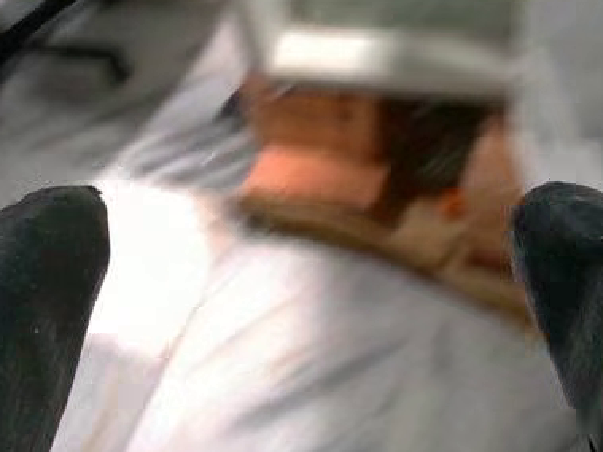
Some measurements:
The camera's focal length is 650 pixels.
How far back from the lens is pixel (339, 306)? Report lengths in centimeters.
The estimated depth of pixel (339, 306) from the camera is 92.0 centimeters.
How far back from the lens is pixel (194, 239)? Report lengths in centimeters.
The estimated depth of pixel (194, 239) from the camera is 103.1 centimeters.
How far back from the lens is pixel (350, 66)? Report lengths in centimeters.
The estimated depth of pixel (350, 66) from the camera is 85.0 centimeters.
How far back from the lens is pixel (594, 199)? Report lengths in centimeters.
The estimated depth of pixel (594, 199) from the camera is 9.0 centimeters.
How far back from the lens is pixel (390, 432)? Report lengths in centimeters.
The estimated depth of pixel (390, 432) from the camera is 83.5 centimeters.
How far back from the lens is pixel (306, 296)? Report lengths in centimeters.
The estimated depth of pixel (306, 296) from the camera is 93.8 centimeters.
